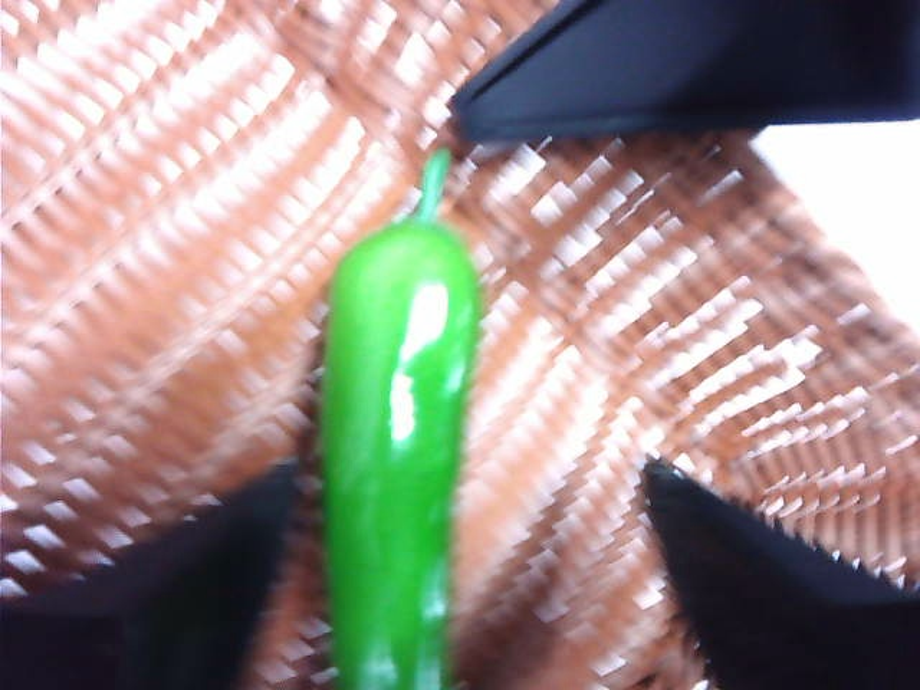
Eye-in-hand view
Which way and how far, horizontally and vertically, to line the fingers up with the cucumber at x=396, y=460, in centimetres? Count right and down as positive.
-1.4, -0.9

